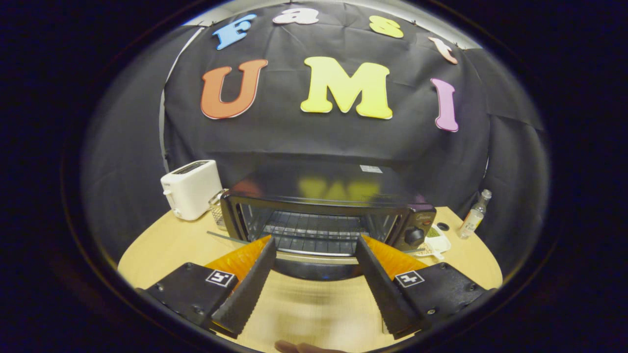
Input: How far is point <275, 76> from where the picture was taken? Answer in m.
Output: 0.461 m.
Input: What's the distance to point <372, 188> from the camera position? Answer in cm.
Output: 25.5 cm.
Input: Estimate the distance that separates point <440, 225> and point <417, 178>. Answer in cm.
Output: 26.5 cm.
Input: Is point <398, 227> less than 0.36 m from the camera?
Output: Yes.
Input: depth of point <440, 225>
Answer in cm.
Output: 40.7 cm.
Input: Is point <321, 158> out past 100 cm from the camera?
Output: No.
